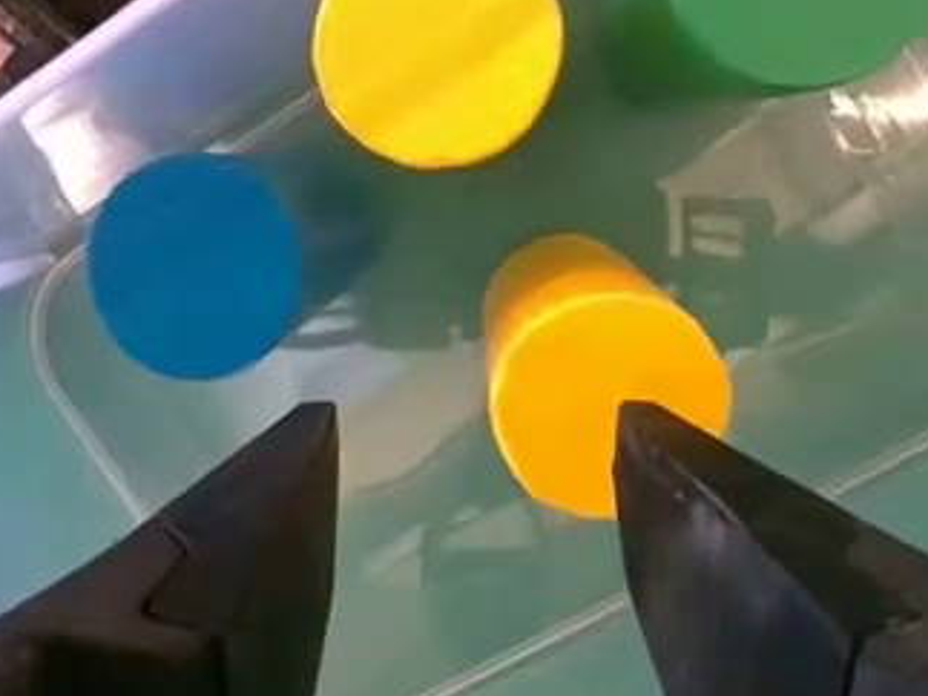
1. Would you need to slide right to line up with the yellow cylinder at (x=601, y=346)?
yes
